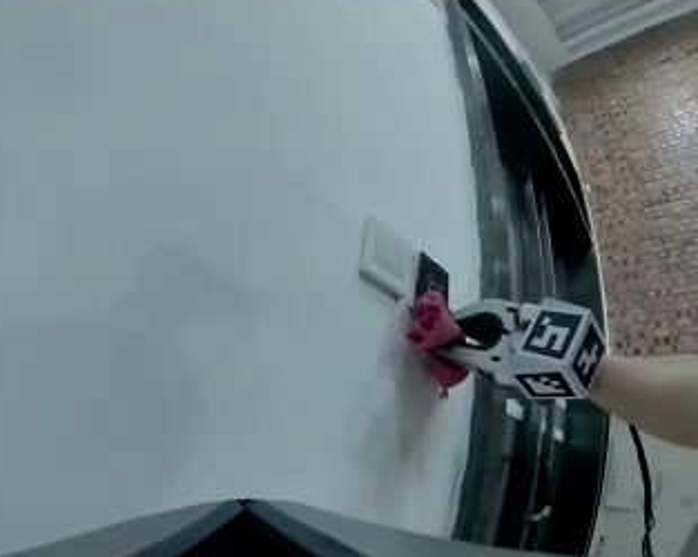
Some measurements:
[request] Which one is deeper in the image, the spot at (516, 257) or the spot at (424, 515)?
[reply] spot at (516, 257)
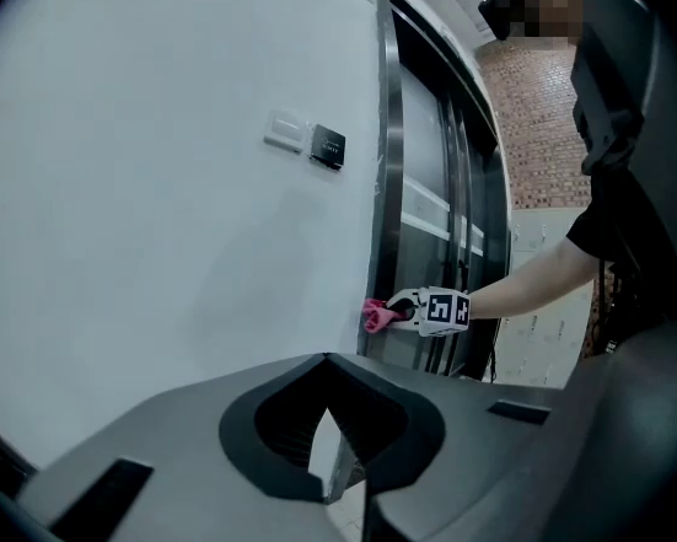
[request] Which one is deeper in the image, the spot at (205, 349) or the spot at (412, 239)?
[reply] spot at (412, 239)
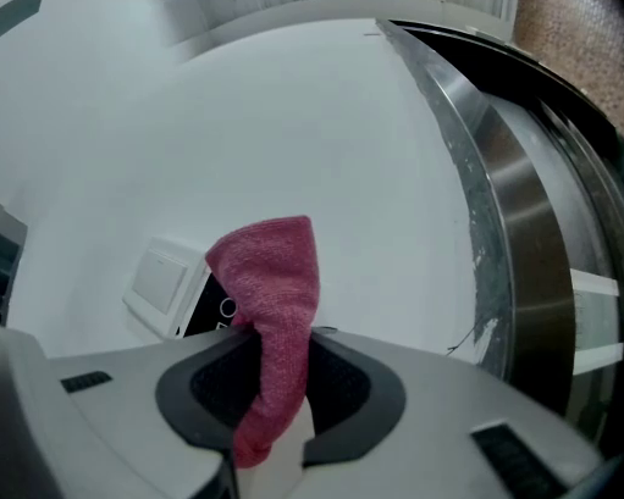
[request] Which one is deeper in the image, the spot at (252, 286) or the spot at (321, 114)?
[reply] spot at (321, 114)
